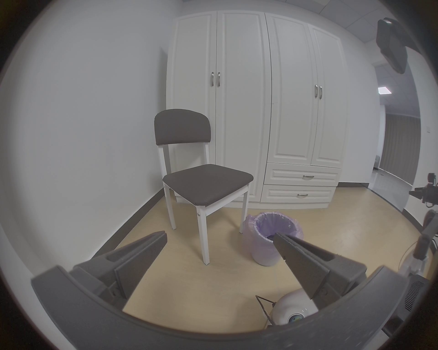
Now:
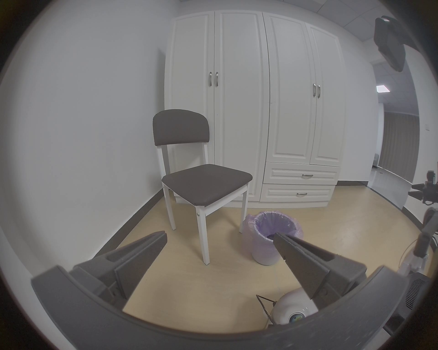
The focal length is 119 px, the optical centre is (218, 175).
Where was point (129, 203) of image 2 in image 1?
[130, 202]
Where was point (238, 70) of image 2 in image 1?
[240, 71]
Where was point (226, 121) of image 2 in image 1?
[228, 122]
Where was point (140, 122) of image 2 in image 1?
[142, 122]
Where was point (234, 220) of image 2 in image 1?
[234, 221]
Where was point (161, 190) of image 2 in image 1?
[161, 189]
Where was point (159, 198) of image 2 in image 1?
[160, 198]
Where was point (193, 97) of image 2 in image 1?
[195, 97]
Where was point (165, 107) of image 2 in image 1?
[167, 107]
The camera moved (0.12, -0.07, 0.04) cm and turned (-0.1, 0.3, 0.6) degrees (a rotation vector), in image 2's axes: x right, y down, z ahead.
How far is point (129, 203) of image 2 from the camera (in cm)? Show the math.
In image 1: (130, 202)
Lens distortion: too large to triangulate
Estimated depth ~ 76.5 cm
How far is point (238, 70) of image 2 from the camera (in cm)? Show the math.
In image 1: (240, 71)
Lens distortion: too large to triangulate
Estimated depth ~ 66.4 cm
